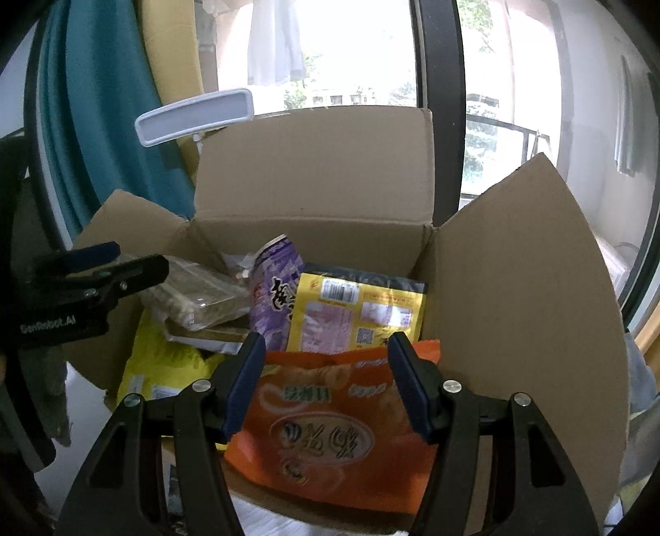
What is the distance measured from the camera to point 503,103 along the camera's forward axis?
123.7cm

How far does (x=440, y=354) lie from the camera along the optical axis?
0.136 meters

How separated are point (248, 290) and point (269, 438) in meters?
0.119

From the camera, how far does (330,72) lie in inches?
35.78

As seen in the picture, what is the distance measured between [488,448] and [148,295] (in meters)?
0.239

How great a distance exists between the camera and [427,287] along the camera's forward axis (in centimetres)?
19.9

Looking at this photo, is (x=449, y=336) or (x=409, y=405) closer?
(x=409, y=405)

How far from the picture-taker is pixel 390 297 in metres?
0.204

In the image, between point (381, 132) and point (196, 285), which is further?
point (381, 132)

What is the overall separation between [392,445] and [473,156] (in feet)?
6.624

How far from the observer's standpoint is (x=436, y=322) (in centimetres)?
15.8

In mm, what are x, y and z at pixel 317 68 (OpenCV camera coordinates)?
(-41, -929, 904)

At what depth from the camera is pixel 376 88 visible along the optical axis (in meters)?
0.930

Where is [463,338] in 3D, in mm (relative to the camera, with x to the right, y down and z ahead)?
(77, 39, 125)

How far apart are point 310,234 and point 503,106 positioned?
6.713 feet

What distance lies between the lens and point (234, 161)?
0.825 ft

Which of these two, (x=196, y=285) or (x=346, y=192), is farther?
(x=346, y=192)

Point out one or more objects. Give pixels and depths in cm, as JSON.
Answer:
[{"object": "orange bag", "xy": [330, 425], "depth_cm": 13.6}, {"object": "cardboard box", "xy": [313, 186], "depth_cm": 23.0}]
